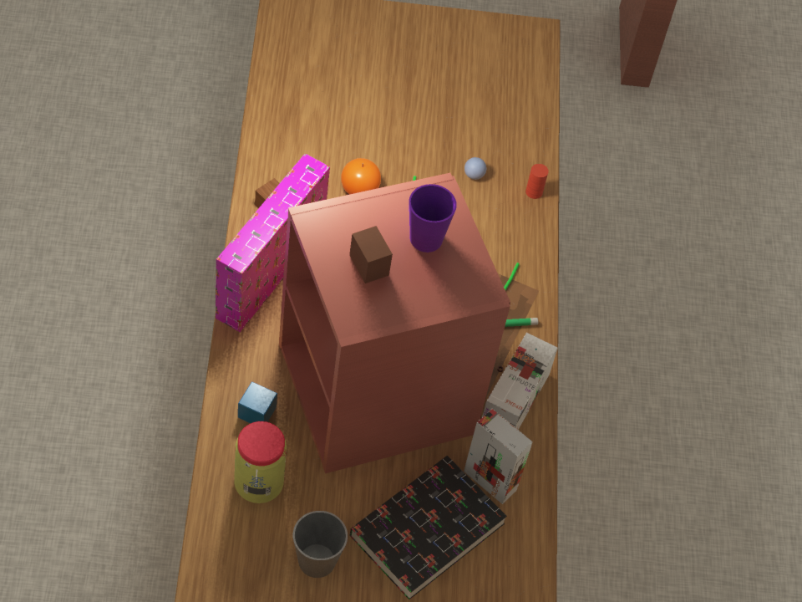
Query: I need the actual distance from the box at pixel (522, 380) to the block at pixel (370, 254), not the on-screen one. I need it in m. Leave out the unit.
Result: 0.47
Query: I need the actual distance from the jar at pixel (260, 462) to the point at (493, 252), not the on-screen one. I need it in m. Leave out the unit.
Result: 0.70
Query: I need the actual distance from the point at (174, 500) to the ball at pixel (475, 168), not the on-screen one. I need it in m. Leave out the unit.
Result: 0.98
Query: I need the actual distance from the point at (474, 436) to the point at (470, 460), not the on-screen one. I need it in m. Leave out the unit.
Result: 0.07
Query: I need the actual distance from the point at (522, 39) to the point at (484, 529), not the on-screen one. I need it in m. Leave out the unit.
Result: 1.14
